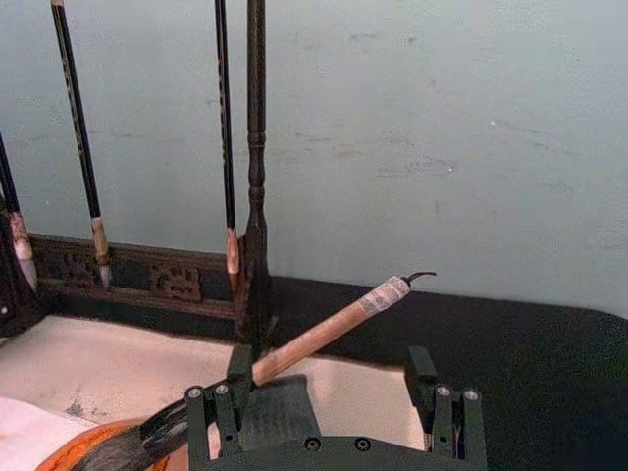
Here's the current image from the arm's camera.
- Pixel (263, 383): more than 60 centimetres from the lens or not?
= No.
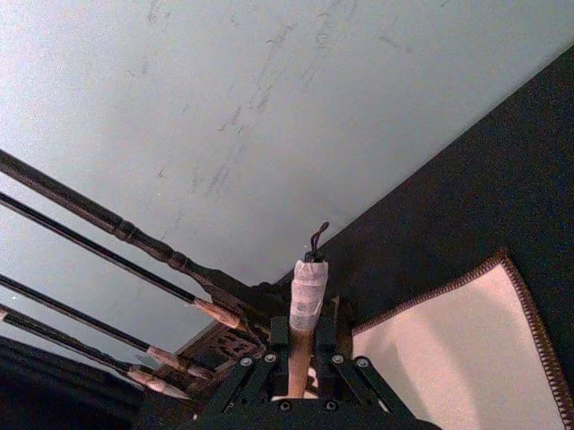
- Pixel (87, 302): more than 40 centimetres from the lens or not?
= Yes.
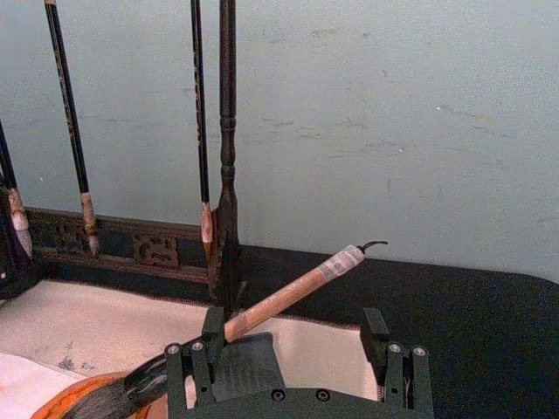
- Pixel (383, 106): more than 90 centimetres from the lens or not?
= No.
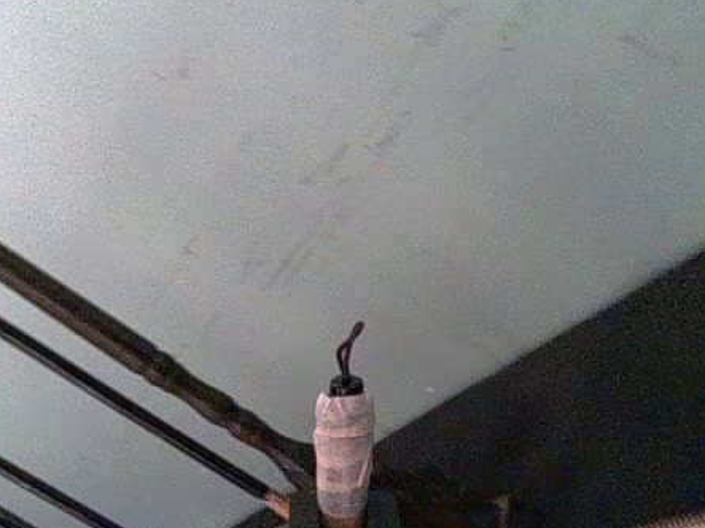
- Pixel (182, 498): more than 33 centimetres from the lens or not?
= Yes.
